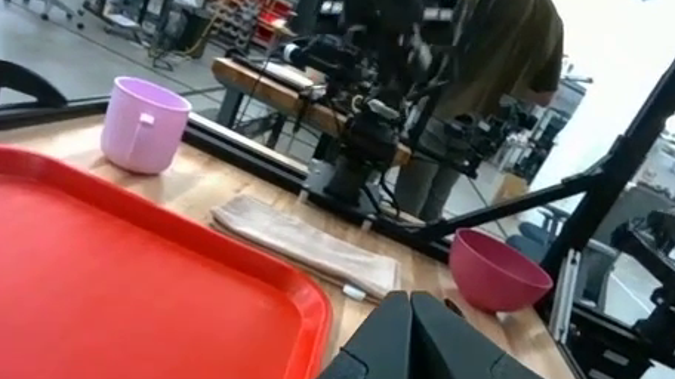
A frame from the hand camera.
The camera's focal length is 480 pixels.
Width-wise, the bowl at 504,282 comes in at 13.5 cm.
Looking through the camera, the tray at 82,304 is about 34.4 cm away.
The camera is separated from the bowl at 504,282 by 63.8 cm.
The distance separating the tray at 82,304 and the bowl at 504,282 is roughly 48.5 cm.
